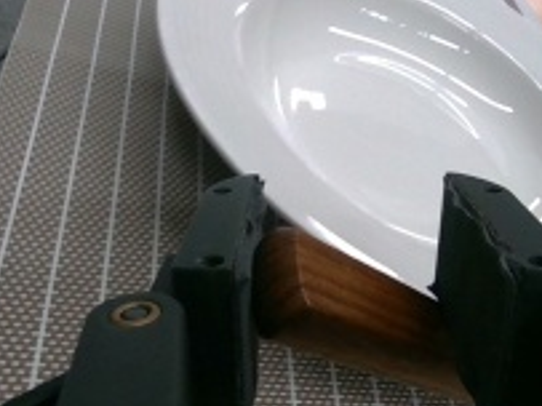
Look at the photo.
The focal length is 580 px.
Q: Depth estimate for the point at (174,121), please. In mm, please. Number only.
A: 204
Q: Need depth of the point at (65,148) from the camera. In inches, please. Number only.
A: 7.1
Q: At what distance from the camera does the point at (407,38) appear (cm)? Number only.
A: 27.2
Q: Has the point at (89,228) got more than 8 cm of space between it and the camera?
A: Yep
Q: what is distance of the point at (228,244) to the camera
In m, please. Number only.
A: 0.083
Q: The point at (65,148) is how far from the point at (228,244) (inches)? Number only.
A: 4.5
